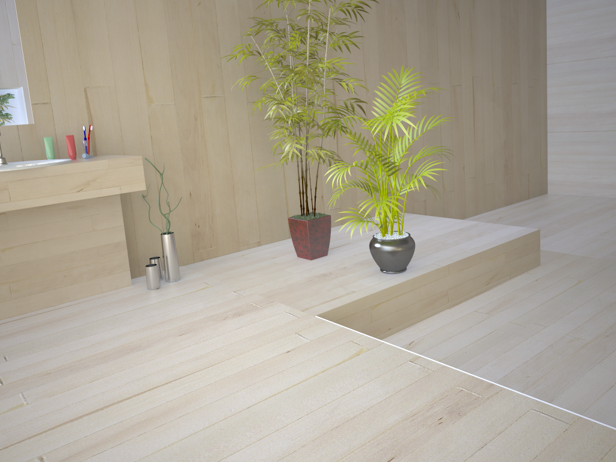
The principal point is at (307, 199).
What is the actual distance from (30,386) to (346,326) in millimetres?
1364

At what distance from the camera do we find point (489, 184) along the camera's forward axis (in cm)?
573

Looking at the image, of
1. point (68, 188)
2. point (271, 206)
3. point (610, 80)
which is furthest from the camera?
point (610, 80)

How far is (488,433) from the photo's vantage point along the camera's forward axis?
1.49 m

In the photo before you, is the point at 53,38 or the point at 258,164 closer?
the point at 53,38

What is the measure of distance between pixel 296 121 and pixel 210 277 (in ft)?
3.59

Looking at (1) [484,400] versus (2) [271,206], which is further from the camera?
(2) [271,206]

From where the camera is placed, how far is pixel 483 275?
3.32 m

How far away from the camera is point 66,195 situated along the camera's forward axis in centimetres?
251

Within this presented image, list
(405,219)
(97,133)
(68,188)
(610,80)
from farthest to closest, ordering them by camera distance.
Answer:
(610,80) > (405,219) > (97,133) > (68,188)

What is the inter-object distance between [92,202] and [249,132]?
3.97 feet

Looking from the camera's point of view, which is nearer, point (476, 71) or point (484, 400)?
point (484, 400)

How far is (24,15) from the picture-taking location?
2.81 meters

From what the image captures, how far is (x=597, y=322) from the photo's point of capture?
2.77m

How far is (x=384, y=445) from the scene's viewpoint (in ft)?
4.82

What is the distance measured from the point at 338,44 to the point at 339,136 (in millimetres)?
1042

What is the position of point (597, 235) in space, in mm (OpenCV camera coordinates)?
(2418, 304, 4446)

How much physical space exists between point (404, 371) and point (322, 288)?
1004 mm

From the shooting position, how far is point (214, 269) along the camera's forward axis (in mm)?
3365

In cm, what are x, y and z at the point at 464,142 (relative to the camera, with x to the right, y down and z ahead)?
(158, -57, 538)

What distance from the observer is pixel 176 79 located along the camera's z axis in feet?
11.1

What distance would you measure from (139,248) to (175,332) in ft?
3.48

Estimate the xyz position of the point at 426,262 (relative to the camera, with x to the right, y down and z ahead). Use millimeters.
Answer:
(700, 376, 3151)
